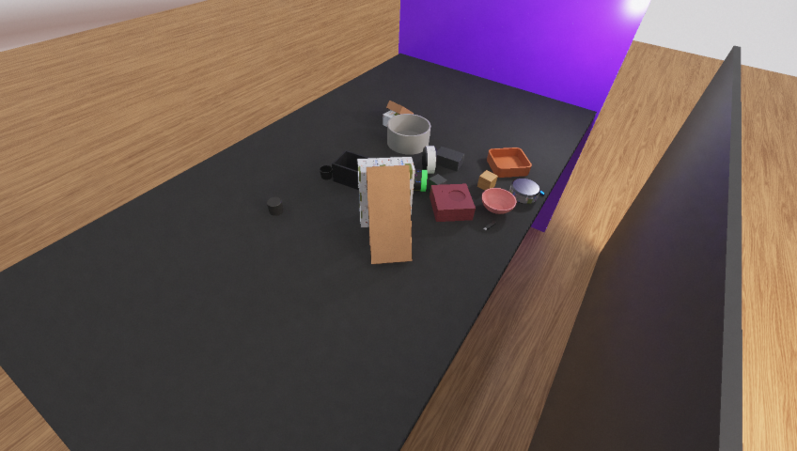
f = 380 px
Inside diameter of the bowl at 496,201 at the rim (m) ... 0.09 m
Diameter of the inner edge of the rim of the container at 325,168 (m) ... 0.03 m
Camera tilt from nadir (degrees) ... 45 deg
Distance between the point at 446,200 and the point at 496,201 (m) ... 0.17 m
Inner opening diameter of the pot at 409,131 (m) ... 0.14 m
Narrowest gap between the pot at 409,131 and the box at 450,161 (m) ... 0.06 m
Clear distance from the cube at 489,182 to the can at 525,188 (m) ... 0.05 m
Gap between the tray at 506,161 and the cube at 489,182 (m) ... 0.05 m
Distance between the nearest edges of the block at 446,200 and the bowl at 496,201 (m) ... 0.03 m
